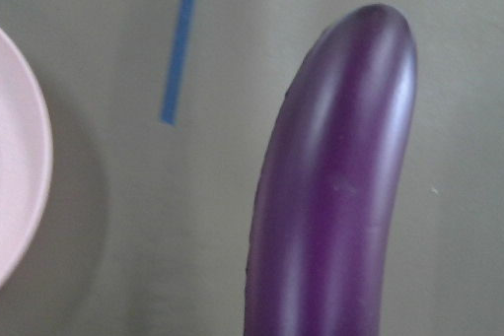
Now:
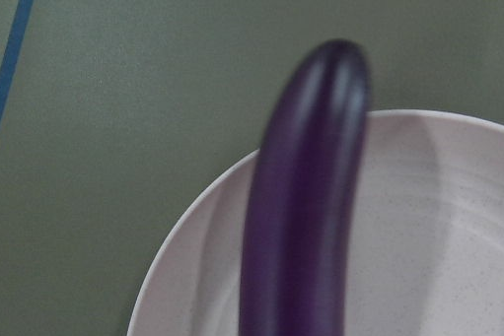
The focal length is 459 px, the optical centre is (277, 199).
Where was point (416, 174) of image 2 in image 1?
out of view
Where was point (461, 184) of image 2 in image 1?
out of view
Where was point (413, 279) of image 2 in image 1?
out of view
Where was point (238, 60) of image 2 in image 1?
out of view
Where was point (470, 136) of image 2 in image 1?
out of view
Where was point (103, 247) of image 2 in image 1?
out of view
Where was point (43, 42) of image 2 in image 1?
out of view
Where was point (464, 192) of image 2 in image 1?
out of view
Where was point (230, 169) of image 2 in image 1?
out of view
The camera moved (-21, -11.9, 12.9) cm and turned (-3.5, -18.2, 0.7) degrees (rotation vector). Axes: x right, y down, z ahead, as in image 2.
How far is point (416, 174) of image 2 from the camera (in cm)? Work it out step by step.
Match in image 1: out of view, so can't triangulate
Depth ≈ 20.7 cm
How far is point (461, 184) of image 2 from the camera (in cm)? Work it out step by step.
Match in image 1: out of view, so can't triangulate
Depth ≈ 20.4 cm
